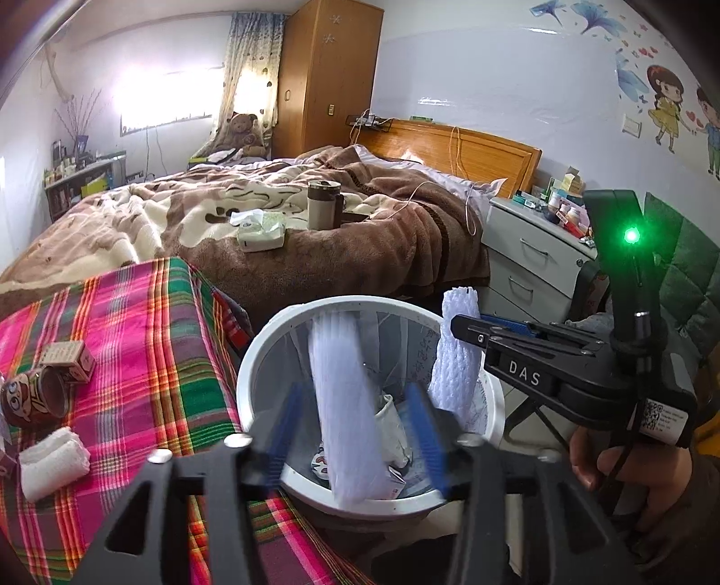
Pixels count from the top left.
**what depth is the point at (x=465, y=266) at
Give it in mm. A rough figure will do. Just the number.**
853

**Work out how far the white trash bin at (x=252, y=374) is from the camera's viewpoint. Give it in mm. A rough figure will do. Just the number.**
222

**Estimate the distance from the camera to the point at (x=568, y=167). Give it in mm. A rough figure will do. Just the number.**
808

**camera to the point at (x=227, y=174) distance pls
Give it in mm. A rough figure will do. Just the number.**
1119

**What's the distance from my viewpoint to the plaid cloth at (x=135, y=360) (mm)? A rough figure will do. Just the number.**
204

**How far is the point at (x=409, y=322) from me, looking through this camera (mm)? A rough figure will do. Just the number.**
325

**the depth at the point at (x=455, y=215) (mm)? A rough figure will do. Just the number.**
818

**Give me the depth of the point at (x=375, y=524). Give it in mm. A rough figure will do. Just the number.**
187

